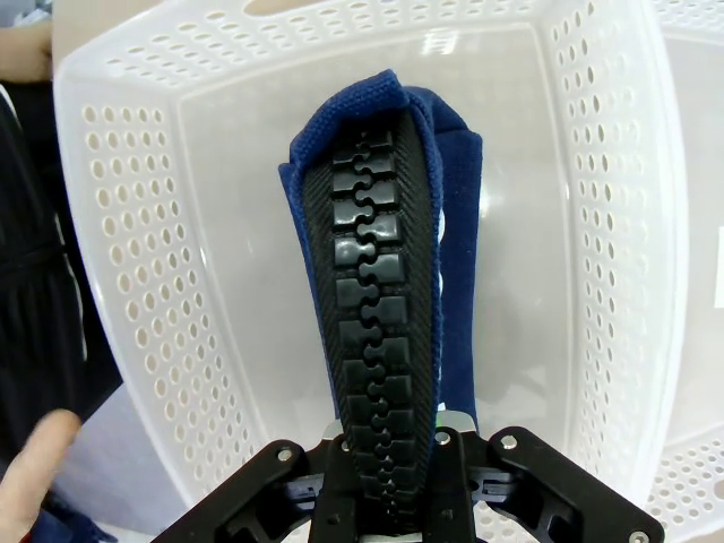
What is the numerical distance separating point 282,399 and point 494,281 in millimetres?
133

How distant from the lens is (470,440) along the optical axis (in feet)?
0.353

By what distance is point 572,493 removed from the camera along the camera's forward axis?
0.253 feet

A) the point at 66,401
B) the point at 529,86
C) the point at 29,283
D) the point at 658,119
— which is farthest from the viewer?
the point at 66,401

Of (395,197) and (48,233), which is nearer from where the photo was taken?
(395,197)

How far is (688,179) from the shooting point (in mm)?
166

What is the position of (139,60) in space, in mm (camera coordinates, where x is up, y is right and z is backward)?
(87, -90, -132)

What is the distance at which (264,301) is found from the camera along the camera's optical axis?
0.208 meters

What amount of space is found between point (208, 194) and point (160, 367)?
88mm

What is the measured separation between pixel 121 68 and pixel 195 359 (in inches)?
5.41

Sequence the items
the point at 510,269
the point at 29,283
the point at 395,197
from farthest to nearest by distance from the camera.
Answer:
the point at 29,283
the point at 510,269
the point at 395,197

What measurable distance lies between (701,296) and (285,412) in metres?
0.256

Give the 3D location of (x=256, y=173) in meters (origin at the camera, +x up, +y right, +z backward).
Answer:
(0.051, -0.052, -0.191)

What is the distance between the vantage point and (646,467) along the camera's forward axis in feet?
0.441

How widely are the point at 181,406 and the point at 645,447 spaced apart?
209mm

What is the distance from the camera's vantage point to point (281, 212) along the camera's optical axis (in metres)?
0.195

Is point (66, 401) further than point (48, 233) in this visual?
Yes

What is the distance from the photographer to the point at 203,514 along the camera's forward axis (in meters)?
0.079

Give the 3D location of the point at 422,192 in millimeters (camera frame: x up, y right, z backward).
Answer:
(16, 11, -74)

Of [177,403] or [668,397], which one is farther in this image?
[177,403]

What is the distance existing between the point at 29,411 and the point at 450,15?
374mm

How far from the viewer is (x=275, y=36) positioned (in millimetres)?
149

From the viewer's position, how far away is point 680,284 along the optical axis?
0.370 ft
